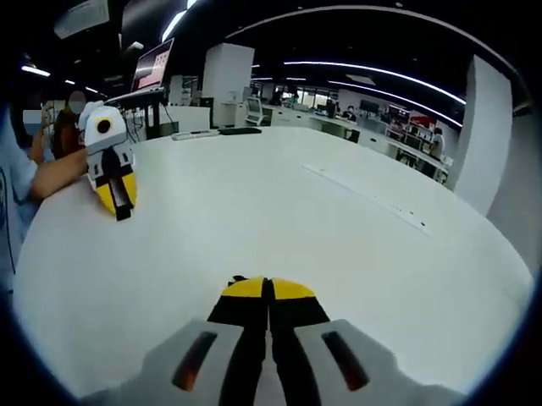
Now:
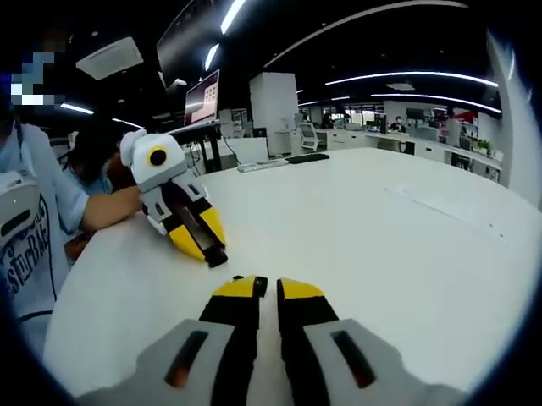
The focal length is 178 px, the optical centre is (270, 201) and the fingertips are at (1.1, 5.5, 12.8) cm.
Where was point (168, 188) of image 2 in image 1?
[108, 153]
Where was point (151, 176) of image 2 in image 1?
[96, 141]
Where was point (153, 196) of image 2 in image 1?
[95, 159]
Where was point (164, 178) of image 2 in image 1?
[106, 144]
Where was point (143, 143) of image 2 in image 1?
[95, 113]
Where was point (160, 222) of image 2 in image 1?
[94, 179]
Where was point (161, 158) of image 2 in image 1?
[106, 127]
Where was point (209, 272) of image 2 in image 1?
[118, 224]
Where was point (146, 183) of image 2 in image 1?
[92, 147]
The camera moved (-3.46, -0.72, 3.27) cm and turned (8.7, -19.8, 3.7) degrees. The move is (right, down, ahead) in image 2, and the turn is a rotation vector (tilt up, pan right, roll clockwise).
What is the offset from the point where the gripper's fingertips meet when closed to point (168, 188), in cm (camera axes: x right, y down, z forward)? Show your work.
In image 1: (108, 153)
Lens distortion: too large to triangulate
Depth by eye ≈ 22.2 cm
Right of the camera ≈ -14.4 cm
Down from the camera ≈ -1.9 cm
From the fingertips = (right, down, depth) - fingertips = (-14.4, -1.9, 22.2) - (1.1, 5.5, 12.8) = (-15.5, -7.4, 9.4) cm
Between the fingers? no
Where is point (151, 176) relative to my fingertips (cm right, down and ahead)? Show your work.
In image 1: (96, 141)
Lens distortion: too large to triangulate
Depth by eye ≈ 18.2 cm
Right of the camera ≈ -14.7 cm
Down from the camera ≈ -3.1 cm
From the fingertips = (right, down, depth) - fingertips = (-14.7, -3.1, 18.2) - (1.1, 5.5, 12.8) = (-15.8, -8.6, 5.4) cm
Between the fingers? no
